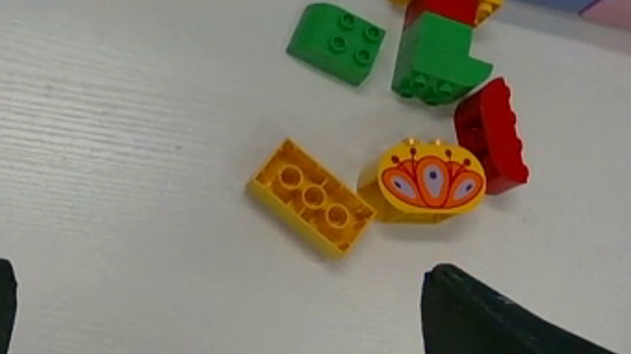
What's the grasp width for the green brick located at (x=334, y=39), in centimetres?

4.7 centimetres

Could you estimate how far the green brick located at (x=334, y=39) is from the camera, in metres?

0.402 metres

